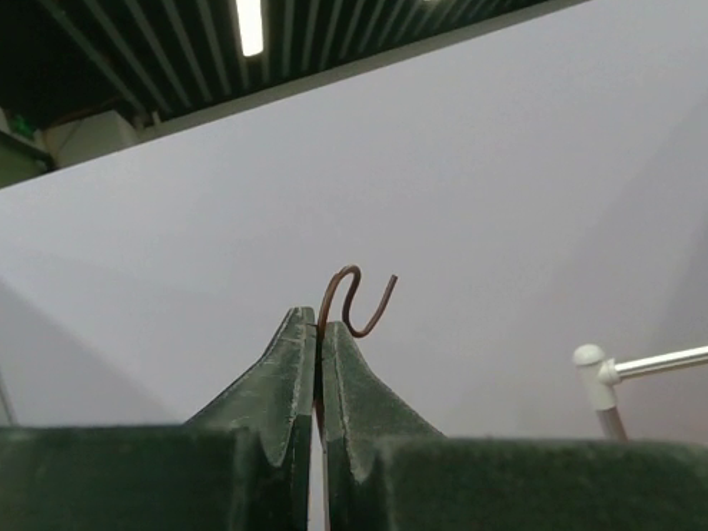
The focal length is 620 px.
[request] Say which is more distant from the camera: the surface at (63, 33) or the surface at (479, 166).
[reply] The surface at (63, 33).
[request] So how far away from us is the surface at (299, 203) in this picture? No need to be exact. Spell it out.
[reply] Twenty-nine inches.
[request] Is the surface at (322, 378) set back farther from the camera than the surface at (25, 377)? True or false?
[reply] False.
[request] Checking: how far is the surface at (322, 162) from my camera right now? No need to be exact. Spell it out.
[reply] Twenty-nine inches.
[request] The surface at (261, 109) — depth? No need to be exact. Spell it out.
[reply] Twenty-nine inches.
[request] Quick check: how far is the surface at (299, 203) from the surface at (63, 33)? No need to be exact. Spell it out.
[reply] Ninety-seven inches.
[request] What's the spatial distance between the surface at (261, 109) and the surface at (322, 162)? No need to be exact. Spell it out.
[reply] Four inches.
